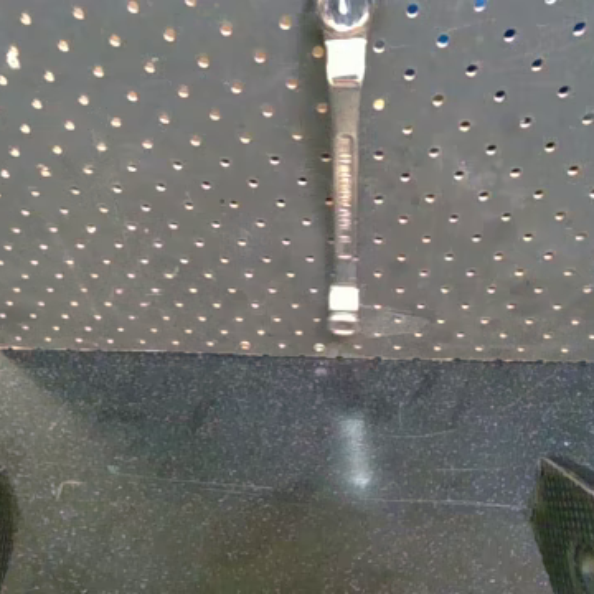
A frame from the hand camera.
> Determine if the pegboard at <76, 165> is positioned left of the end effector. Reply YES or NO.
YES.
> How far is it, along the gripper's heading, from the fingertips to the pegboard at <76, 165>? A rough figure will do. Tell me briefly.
Close to 22 cm.
